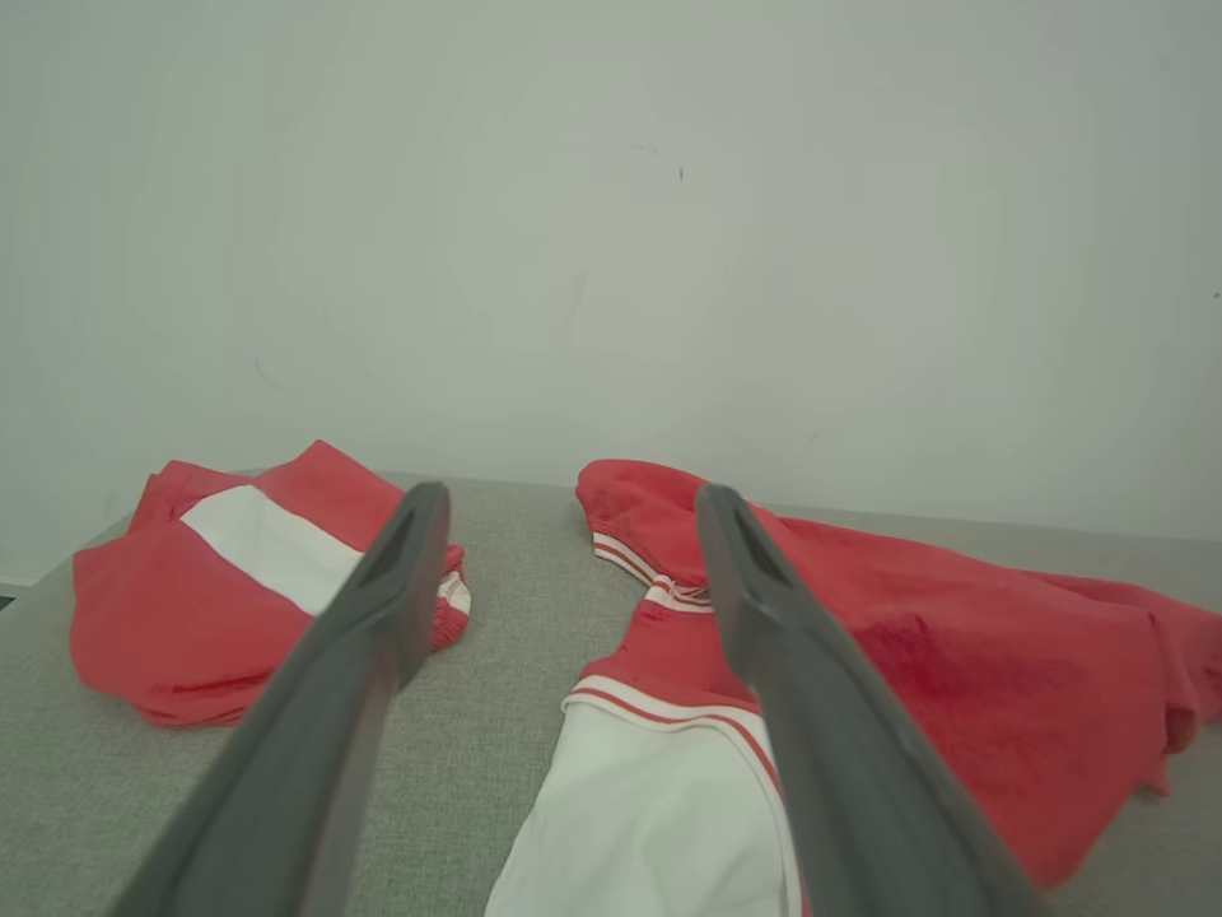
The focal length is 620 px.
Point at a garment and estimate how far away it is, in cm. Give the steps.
Position in the image: (200, 594)
Edge pixels: (113, 695), (293, 460)
Size in pixels = √((293 - 113)² + (695 - 460)²) = 296 px
True size ≈ 13.5 cm
Depth = focal length · true size / size in pixels = 620 · 13.5 / 296 = 28.3 cm
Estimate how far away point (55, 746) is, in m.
0.254
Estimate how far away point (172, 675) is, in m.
0.258
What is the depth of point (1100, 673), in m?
0.225
